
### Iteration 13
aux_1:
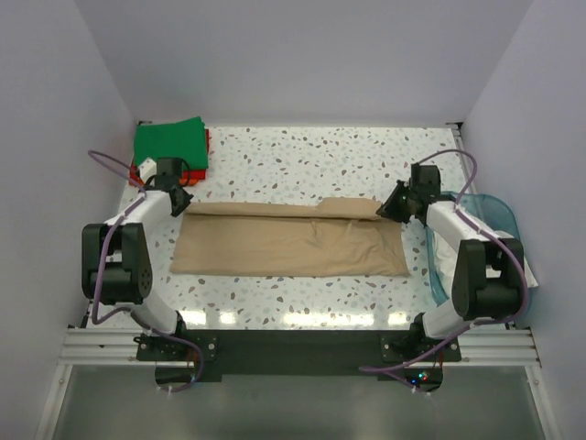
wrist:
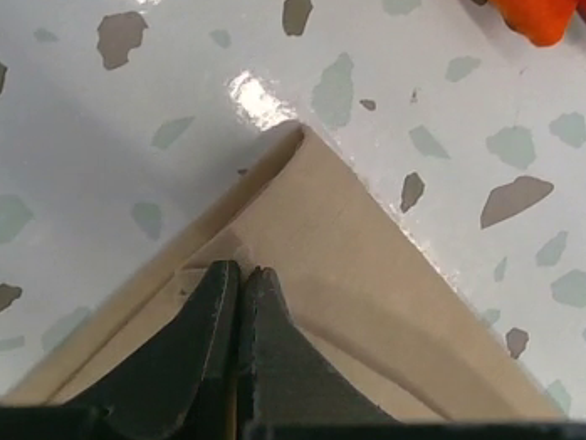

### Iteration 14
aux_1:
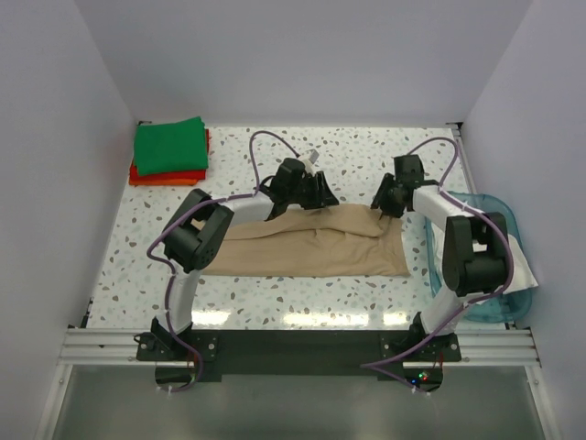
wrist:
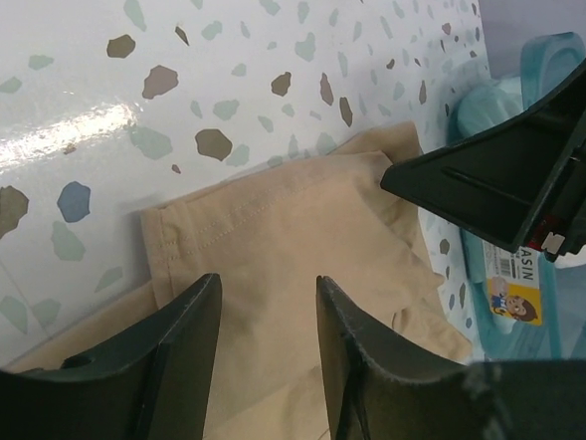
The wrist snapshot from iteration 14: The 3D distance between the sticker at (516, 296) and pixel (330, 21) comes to 300 mm.
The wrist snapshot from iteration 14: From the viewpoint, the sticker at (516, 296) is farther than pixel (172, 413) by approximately 285 mm.
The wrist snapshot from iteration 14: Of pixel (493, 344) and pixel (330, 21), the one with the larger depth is pixel (493, 344).
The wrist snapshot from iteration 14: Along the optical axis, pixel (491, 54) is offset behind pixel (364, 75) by 193 mm.
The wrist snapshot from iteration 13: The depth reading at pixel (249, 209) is 190 mm.
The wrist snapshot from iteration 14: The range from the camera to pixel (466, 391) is 35 mm.
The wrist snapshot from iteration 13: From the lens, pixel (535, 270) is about 223 mm away.
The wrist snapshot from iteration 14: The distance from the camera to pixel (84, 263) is 152 mm.
